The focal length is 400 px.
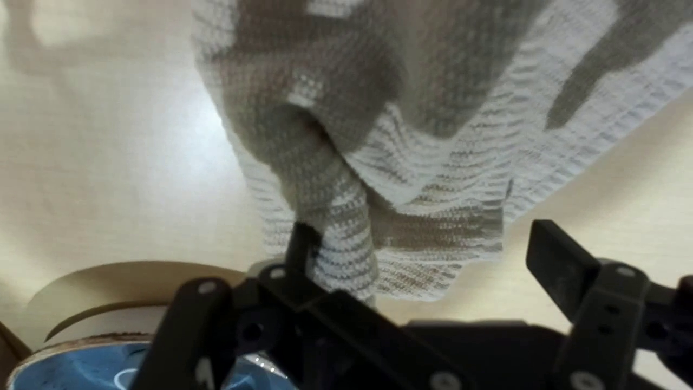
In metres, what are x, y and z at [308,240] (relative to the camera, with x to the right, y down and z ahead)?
(-0.014, 0.016, 0.138)

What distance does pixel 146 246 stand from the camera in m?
0.21

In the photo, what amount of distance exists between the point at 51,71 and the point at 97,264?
4.62 inches

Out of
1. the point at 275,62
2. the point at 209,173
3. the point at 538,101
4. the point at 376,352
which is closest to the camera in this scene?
the point at 376,352

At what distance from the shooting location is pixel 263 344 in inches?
4.59

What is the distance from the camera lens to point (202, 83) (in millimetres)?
150

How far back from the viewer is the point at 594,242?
0.24m

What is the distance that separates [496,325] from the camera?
9.8 cm

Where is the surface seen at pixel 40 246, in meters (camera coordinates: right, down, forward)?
(-0.159, 0.026, 0.205)

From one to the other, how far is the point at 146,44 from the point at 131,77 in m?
0.02

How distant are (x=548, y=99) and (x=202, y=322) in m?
0.14

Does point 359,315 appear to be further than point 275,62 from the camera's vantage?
No

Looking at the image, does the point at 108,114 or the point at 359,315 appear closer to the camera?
the point at 359,315

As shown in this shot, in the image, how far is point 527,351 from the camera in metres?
0.09

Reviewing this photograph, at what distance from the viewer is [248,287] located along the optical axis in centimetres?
11.6

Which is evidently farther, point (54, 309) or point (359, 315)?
point (54, 309)

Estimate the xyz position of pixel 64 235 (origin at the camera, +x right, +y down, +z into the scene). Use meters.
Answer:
(-0.144, 0.020, 0.201)

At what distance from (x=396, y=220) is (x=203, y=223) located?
99mm

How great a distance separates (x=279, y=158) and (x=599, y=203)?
0.569ft

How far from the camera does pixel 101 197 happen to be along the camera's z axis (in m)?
0.18

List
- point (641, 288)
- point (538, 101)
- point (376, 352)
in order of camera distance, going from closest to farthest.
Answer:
1. point (376, 352)
2. point (641, 288)
3. point (538, 101)

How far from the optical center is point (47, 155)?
0.17 metres

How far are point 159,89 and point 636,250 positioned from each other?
0.910 ft
